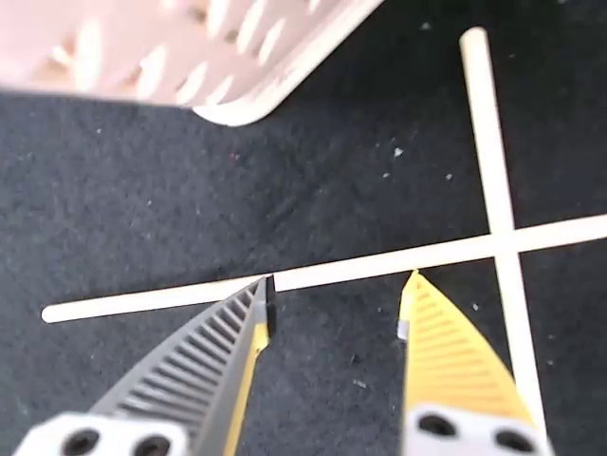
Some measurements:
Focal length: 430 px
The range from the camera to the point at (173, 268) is 14 centimetres.
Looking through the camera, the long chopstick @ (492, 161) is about 12 centimetres away.
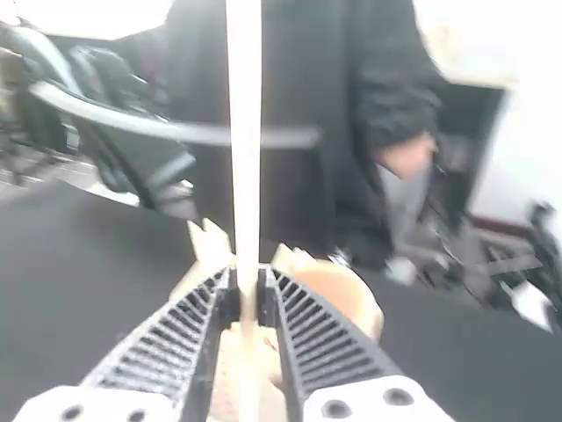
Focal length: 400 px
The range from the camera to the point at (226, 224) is 66 centimetres.
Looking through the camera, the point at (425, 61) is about 51 centimetres away.
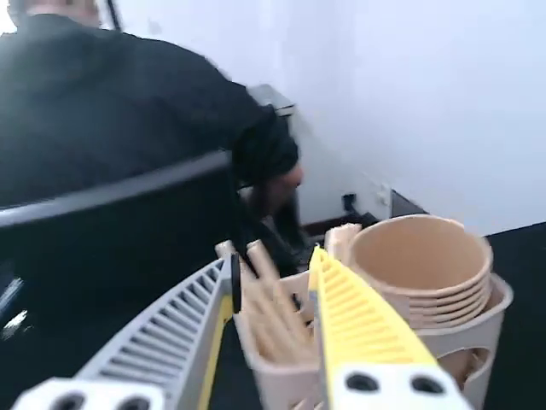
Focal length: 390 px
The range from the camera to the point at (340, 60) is 146 centimetres.
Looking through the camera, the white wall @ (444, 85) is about 97 centimetres away.
